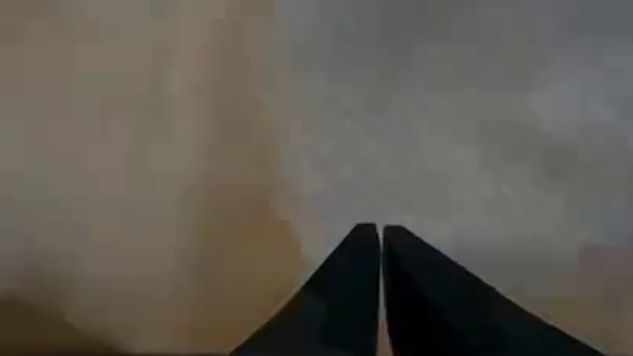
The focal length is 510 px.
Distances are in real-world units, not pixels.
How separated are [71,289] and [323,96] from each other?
0.494 feet

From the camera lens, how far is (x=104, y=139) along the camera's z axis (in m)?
0.274

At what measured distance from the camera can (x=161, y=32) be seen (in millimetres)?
289

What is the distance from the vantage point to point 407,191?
19.9 cm

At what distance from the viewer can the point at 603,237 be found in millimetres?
165

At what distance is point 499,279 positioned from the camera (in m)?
0.174

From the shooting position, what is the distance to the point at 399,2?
0.758 feet

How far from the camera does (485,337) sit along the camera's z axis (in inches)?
2.38

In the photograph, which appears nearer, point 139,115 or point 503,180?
point 503,180

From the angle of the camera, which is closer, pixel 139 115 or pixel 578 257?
pixel 578 257

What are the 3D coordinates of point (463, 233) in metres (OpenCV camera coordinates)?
(0.053, 0.020, 0.184)

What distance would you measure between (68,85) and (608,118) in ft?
0.929

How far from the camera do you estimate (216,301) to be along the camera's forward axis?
0.704 ft

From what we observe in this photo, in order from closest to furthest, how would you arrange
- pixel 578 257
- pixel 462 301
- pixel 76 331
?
pixel 462 301 → pixel 578 257 → pixel 76 331

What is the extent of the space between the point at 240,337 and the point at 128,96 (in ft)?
0.493

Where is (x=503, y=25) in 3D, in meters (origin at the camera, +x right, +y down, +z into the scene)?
(0.077, -0.063, 0.206)

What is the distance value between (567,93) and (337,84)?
95 millimetres

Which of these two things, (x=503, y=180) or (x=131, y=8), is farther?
(x=131, y=8)

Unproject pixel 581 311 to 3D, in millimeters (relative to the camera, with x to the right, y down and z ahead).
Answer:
(84, 42, 161)

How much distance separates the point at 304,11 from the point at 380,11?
0.040 meters

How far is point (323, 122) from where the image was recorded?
0.736ft

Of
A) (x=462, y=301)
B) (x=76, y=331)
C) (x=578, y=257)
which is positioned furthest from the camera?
(x=76, y=331)

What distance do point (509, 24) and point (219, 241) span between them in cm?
15.3
